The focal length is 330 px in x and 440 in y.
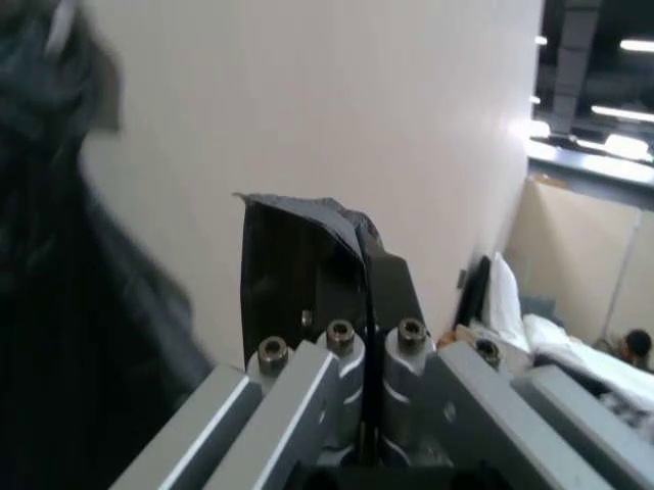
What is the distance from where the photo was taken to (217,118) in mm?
307

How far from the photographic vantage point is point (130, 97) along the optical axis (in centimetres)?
24.2

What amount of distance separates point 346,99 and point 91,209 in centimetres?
36.1

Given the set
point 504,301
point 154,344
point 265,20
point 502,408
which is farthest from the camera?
point 504,301

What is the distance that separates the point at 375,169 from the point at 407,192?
20.0cm

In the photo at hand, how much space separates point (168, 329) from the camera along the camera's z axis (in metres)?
0.256

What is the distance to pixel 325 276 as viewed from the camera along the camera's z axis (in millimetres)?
117

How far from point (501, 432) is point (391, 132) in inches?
24.54

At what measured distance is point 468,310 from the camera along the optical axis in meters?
2.277

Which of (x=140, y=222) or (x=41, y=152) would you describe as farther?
(x=140, y=222)

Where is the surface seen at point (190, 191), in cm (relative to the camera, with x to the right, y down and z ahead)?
(-12.3, -3.9, 30.2)

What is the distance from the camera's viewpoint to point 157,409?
25.4cm

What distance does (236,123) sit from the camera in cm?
32.6

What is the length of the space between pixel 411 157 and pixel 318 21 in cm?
42.6

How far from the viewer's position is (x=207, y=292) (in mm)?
347

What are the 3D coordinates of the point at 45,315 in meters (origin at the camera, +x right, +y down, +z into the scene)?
(-0.161, 0.029, 0.189)

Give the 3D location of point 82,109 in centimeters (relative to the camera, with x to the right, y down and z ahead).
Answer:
(-15.2, -6.5, 20.5)

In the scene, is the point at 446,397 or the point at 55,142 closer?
the point at 446,397

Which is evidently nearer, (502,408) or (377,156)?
(502,408)

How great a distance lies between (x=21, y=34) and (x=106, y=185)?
3.31 inches

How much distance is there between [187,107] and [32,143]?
122mm

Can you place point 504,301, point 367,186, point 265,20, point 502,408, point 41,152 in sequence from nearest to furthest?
point 502,408
point 41,152
point 265,20
point 367,186
point 504,301

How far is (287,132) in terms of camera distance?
1.283ft
